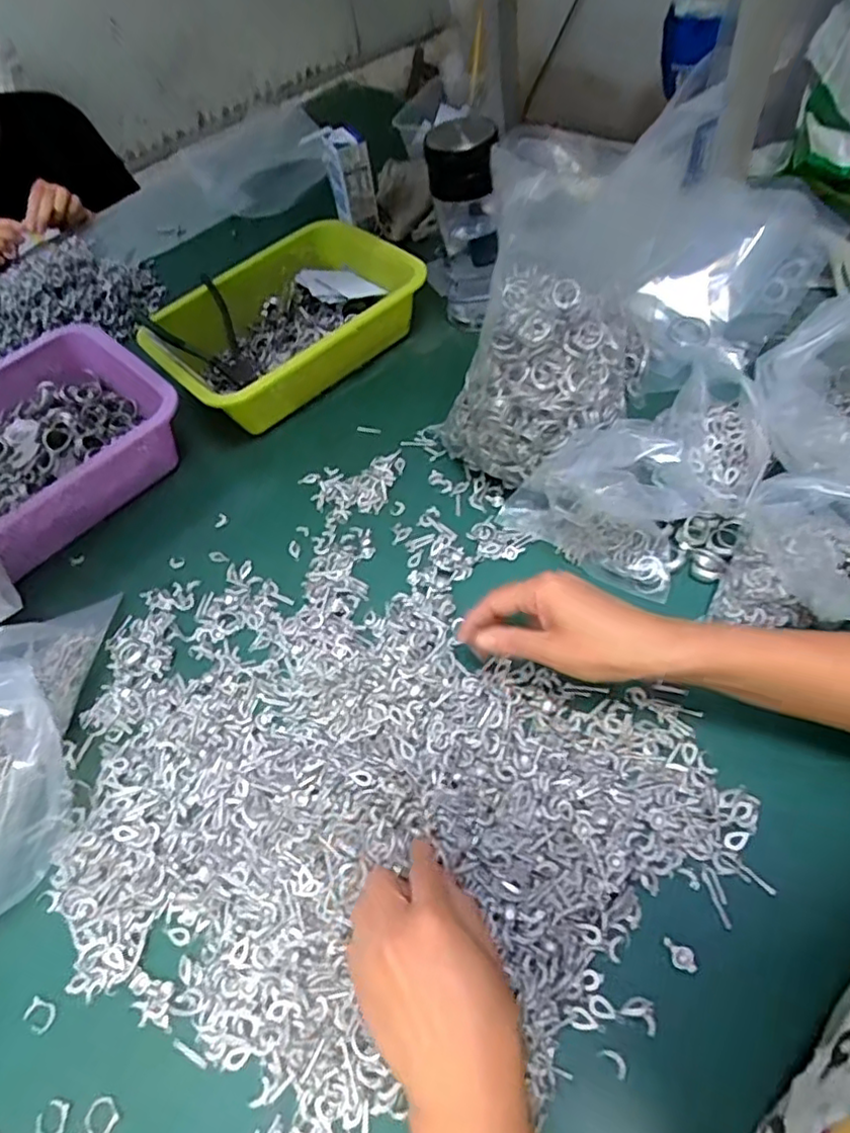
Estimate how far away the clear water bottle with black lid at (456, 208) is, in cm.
66.1
